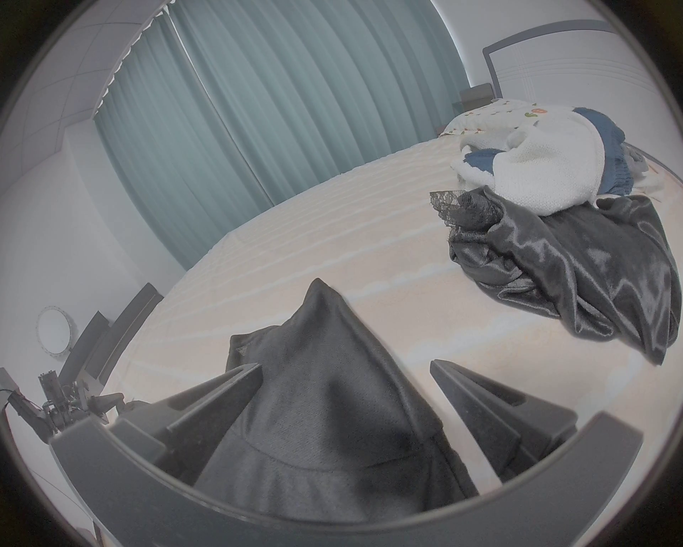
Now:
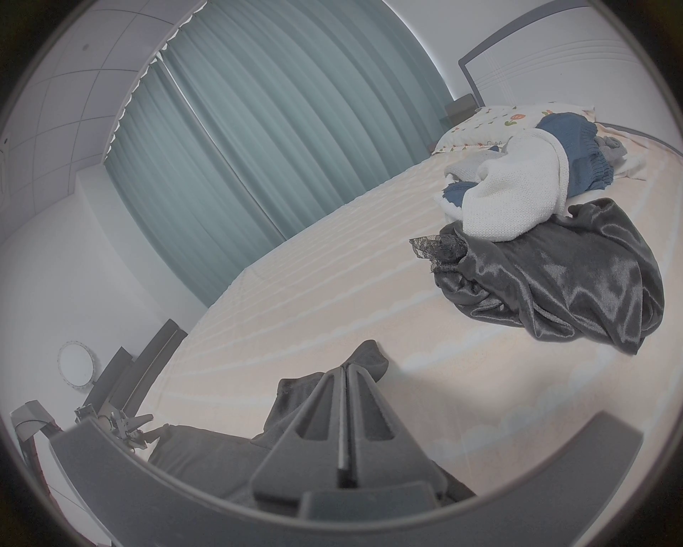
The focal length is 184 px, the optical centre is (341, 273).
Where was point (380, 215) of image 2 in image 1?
[381, 184]
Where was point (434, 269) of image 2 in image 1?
[453, 237]
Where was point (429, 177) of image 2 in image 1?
[437, 154]
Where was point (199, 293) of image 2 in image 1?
[179, 257]
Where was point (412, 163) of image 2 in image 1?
[417, 141]
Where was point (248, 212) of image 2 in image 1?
[237, 174]
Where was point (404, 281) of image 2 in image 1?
[410, 250]
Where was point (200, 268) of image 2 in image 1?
[183, 231]
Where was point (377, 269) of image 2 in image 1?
[375, 236]
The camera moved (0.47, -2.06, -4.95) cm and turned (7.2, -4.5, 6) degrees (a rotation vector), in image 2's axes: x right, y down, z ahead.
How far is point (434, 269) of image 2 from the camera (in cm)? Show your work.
Same point in image 1: (453, 237)
Lens distortion: too large to triangulate
Estimated depth ≈ 19.1 cm
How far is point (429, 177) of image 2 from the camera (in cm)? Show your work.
Same point in image 1: (437, 154)
Lens distortion: too large to triangulate
Estimated depth ≈ 55.5 cm
